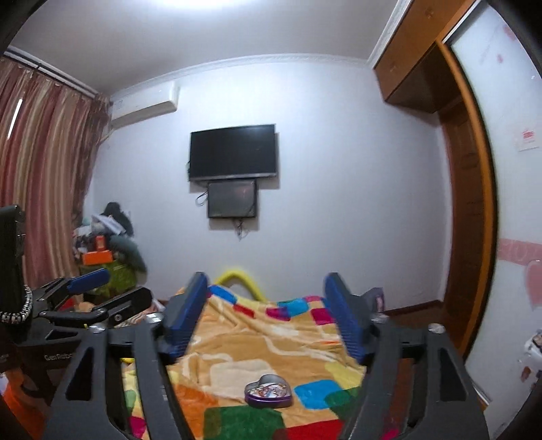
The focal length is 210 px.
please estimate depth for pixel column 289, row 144 164 centimeters
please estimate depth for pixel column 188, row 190 173 centimeters
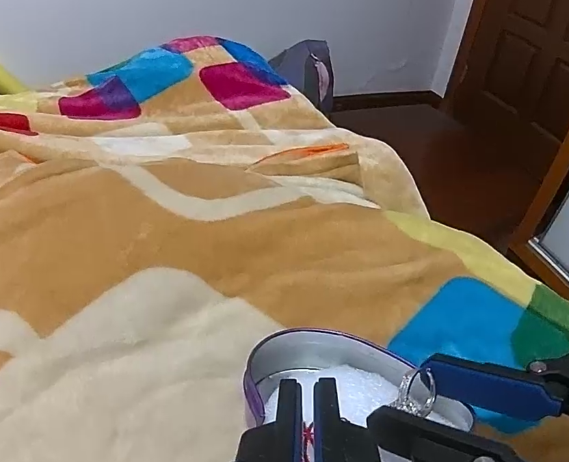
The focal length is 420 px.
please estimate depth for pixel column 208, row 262 25 centimeters
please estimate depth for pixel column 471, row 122 193 centimeters
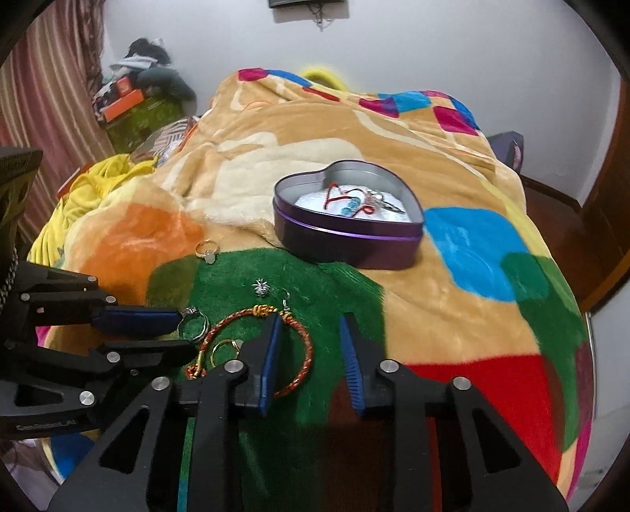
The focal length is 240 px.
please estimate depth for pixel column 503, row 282 13 centimeters
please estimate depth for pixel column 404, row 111 54 centimeters
